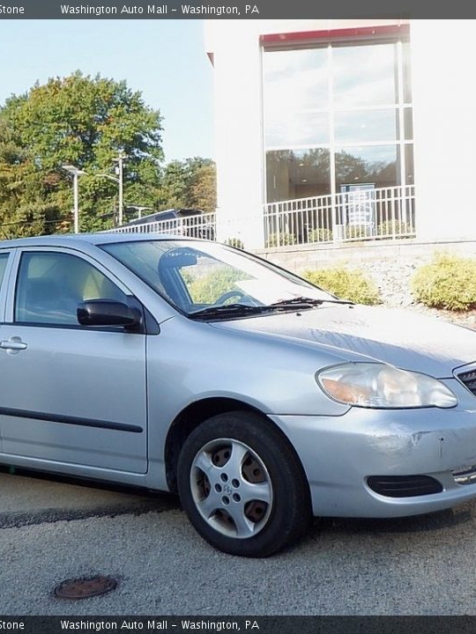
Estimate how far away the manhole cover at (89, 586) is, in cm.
376.8
